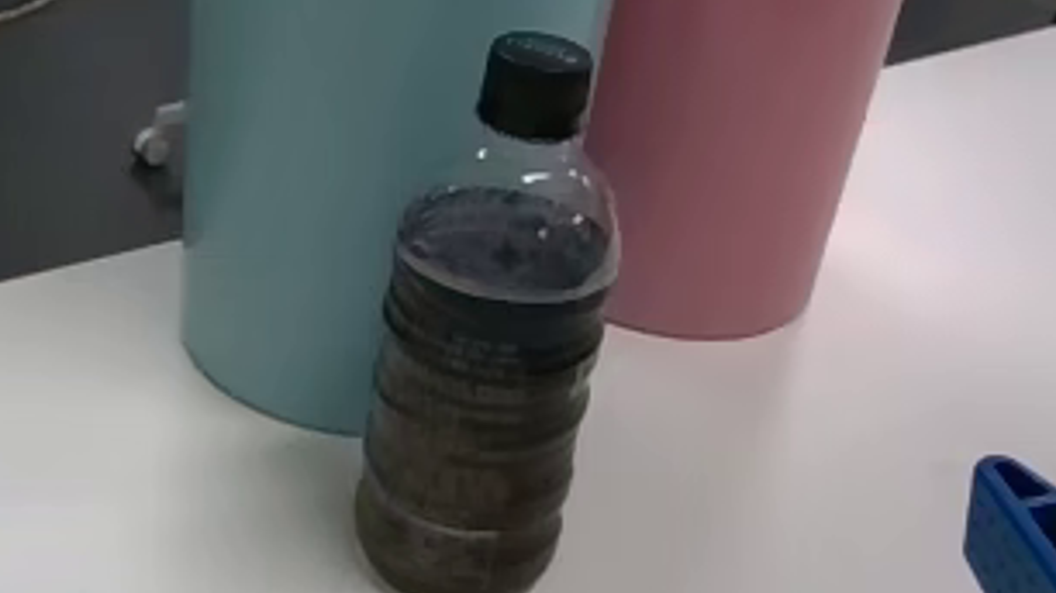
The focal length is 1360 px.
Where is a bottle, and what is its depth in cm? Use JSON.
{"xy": [495, 308], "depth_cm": 38.4}
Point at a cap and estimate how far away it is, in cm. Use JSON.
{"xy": [533, 87], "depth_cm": 37.6}
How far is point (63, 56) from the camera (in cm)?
282.4
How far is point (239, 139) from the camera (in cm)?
47.4
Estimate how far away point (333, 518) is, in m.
0.468
